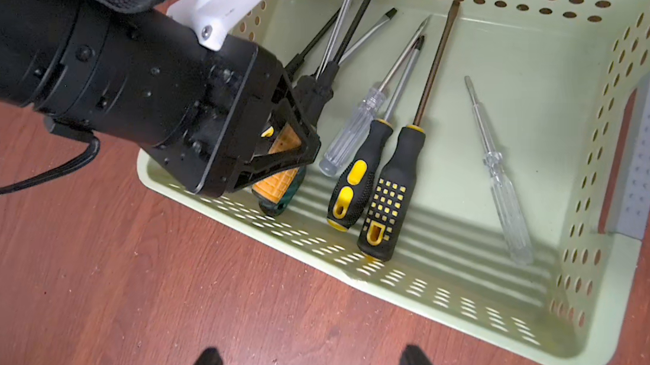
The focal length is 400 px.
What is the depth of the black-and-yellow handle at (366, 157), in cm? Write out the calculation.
Real size ≈ 8.4 cm
Opposite edges: (337, 228), (383, 119)
Apparent size = √((383 − 337)² + (228 − 119)²) = 118 px
Depth = focal length × real size ÷ apparent size = 400 × 8.4 ÷ 118 = 28.5 cm
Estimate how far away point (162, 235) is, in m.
0.366
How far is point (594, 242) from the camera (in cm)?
20.8
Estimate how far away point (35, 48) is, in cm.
13.5
